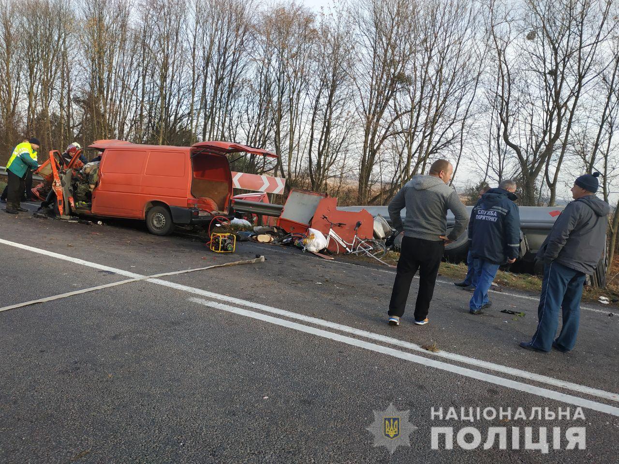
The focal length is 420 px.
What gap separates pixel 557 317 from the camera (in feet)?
12.8

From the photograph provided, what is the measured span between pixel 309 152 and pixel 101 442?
2201 centimetres

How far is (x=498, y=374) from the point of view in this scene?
11.1 feet

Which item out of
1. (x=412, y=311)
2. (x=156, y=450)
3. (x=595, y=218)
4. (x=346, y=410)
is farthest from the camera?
(x=412, y=311)

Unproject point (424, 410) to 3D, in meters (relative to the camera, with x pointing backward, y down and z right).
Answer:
(-2.72, 1.16, 0.75)

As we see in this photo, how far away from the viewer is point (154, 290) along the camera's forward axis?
4.96m

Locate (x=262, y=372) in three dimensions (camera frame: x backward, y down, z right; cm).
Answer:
(-307, 104, -35)

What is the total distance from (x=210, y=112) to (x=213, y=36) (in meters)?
4.26

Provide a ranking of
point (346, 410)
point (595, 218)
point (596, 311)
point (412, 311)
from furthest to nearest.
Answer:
1. point (596, 311)
2. point (412, 311)
3. point (595, 218)
4. point (346, 410)

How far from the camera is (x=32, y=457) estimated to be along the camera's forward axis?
2.03m

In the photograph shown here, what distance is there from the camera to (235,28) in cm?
2420

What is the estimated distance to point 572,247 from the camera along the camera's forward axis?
3.91 meters

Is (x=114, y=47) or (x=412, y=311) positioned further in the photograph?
(x=114, y=47)

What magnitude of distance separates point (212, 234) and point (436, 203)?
205 inches

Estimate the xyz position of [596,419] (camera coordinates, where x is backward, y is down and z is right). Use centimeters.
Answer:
(-276, 124, 190)

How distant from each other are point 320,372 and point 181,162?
7134mm

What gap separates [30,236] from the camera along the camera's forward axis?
7828mm

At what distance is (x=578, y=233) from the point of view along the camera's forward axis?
3918mm

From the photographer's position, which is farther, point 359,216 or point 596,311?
point 359,216

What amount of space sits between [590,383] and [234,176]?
10.9m

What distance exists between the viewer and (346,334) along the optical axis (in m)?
4.03

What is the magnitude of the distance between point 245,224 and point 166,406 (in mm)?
8790
